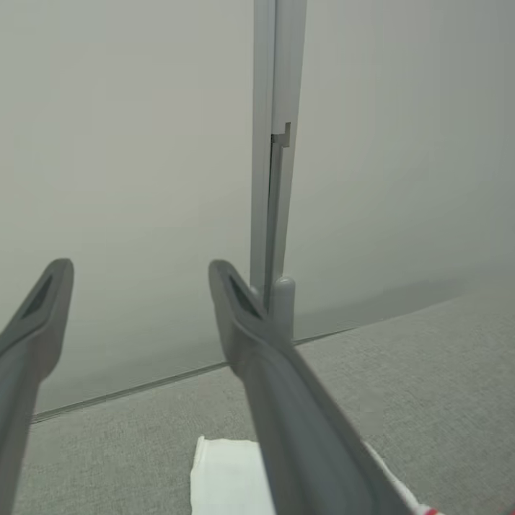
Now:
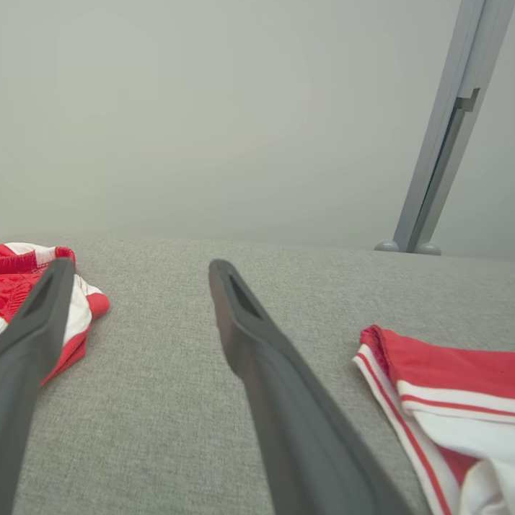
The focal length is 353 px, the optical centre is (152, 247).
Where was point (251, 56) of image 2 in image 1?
[37, 128]
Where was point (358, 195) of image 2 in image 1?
[205, 251]
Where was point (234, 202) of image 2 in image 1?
[75, 294]
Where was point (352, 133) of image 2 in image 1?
[181, 192]
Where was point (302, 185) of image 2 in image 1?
[145, 257]
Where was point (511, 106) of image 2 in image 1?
[322, 133]
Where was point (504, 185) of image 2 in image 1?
[332, 206]
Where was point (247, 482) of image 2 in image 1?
out of view
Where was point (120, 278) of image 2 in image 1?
out of view
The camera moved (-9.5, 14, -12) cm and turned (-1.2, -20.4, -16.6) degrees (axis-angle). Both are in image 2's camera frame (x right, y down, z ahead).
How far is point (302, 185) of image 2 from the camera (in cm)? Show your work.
In image 1: (145, 257)
Lens distortion: small
With the camera's turn undone = (145, 257) rotated by (1.2, 20.4, 16.6) degrees = (272, 266)
Disparity in y = 266 − 185 = 81 px
Pixels from centre = 266 − 247 = 19 px
Depth = (focal length × move down − pixels from centre × move ahead) ÷ disparity = (353 × 14 − 19 × (-12)) ÷ 81 = (4942 − (-228)) ÷ 81 = 5170 ÷ 81 = 63.8 cm
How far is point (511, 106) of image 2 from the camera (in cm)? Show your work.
In image 1: (322, 133)
Lens distortion: too large to triangulate
Estimated depth ≈ 50.0 cm
